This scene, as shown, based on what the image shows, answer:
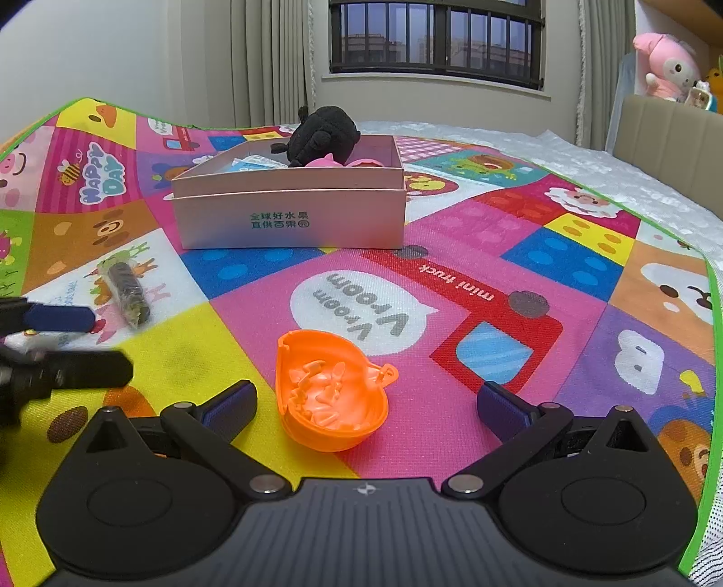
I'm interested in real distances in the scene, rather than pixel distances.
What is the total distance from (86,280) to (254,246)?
179 mm

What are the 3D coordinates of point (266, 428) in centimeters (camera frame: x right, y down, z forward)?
(-4.1, 5.1, 12.8)

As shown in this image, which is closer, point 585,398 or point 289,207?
point 585,398

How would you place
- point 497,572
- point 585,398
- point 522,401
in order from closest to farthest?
point 497,572, point 522,401, point 585,398

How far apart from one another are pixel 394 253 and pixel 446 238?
55 mm

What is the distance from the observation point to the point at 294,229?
0.26m

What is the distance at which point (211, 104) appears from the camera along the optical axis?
148.5cm

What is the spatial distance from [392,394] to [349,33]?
7.430ft

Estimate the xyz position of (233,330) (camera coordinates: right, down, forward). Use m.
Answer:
(-0.076, 0.015, 0.181)

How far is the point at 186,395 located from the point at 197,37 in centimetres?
183.5

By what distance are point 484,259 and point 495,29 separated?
7.257 ft

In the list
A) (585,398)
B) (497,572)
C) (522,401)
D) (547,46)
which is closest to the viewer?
(497,572)

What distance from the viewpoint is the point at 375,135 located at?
0.38m

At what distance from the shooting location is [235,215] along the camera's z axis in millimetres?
250

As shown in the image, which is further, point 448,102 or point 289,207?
point 448,102

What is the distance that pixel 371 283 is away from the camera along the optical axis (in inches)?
8.67

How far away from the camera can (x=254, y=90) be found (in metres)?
1.69

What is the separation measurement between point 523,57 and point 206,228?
2304mm

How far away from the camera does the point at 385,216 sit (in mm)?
249

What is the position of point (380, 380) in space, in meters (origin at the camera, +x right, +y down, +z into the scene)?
(0.005, 0.028, 0.120)

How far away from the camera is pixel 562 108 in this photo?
1.63 meters

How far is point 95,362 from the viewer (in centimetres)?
10.7
